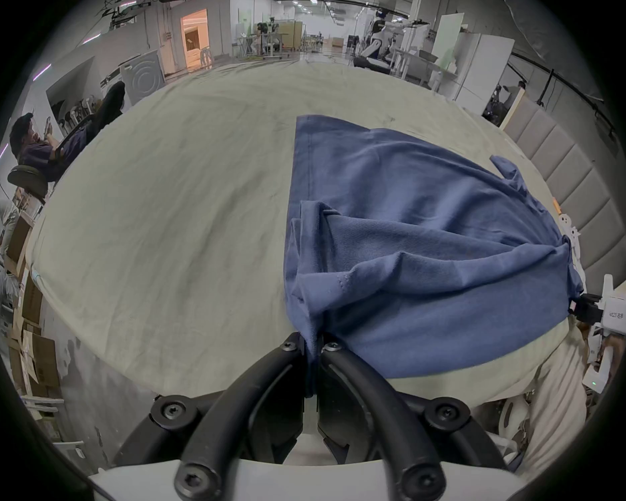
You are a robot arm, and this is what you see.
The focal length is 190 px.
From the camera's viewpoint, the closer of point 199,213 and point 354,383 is point 354,383.
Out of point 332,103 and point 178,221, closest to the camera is point 178,221.
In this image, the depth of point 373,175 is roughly 18.0 cm.
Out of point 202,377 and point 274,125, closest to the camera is point 202,377.
